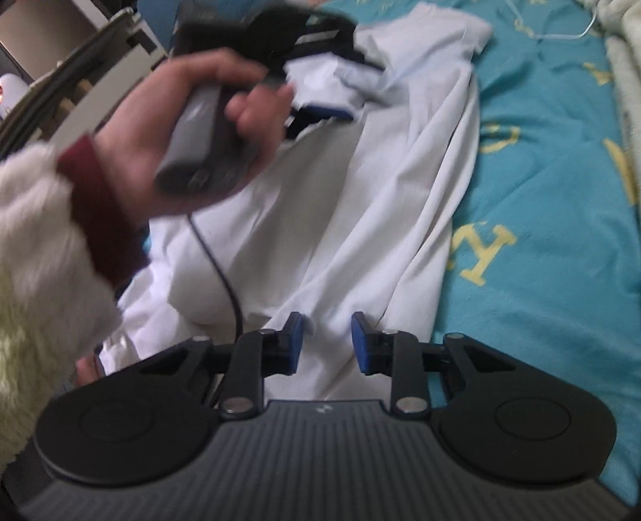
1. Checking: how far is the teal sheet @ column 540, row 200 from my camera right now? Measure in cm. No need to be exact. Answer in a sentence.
Measured from the camera, the teal sheet @ column 540, row 200 is 18 centimeters away.
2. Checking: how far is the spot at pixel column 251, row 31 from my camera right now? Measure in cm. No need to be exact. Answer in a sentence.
Measured from the camera, the spot at pixel column 251, row 31 is 17 centimeters away.
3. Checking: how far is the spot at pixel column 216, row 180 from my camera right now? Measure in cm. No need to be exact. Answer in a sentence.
Measured from the camera, the spot at pixel column 216, row 180 is 12 centimeters away.
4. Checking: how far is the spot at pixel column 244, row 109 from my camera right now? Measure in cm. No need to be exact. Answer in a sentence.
Measured from the camera, the spot at pixel column 244, row 109 is 13 centimeters away.
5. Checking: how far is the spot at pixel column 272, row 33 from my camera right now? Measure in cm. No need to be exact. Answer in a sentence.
Measured from the camera, the spot at pixel column 272, row 33 is 17 centimeters away.
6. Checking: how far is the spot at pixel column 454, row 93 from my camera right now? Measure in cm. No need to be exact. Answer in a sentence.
Measured from the camera, the spot at pixel column 454, row 93 is 23 centimeters away.
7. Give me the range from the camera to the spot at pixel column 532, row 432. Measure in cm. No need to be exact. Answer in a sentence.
By my estimate, the spot at pixel column 532, row 432 is 4 centimeters from the camera.
